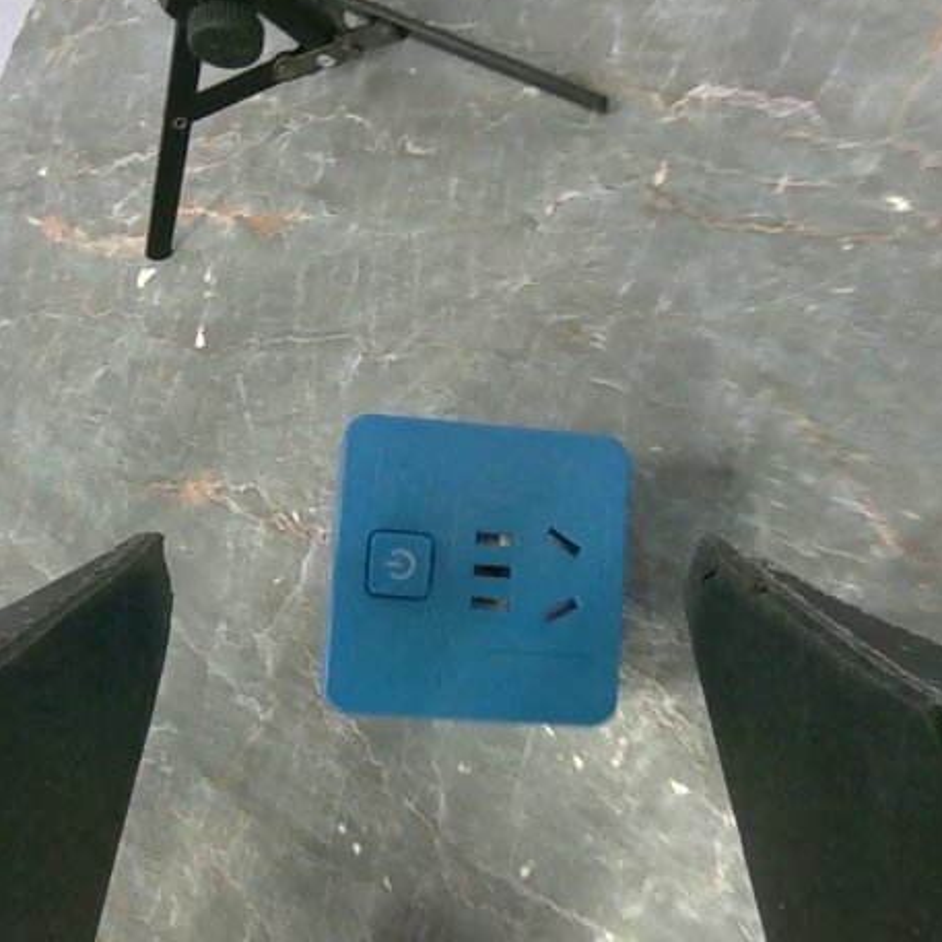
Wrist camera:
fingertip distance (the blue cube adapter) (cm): 3.2
